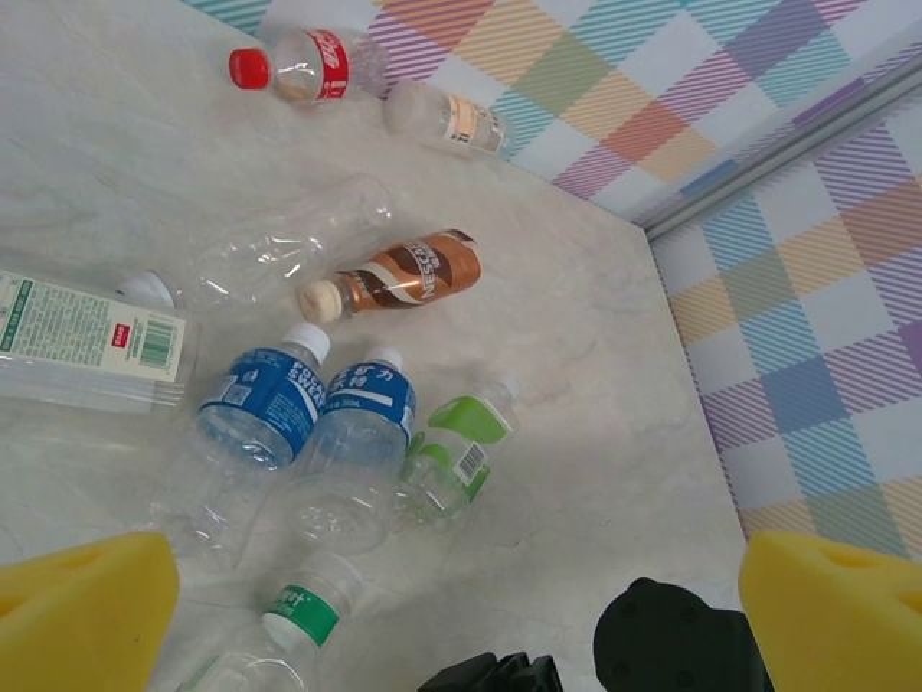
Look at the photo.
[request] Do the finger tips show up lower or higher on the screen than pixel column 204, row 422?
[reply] Lower.
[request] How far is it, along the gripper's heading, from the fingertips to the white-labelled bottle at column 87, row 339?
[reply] About 17.5 centimeters.
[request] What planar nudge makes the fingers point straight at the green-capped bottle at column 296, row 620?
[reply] Left: 8.4 centimeters, down: 19.0 centimeters.
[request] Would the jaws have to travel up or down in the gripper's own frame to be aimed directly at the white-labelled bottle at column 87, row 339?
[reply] Down.
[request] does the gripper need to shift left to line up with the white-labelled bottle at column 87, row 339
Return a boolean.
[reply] True
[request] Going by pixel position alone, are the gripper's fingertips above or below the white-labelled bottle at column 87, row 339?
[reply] Below.
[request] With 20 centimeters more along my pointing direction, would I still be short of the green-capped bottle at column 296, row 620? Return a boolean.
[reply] False
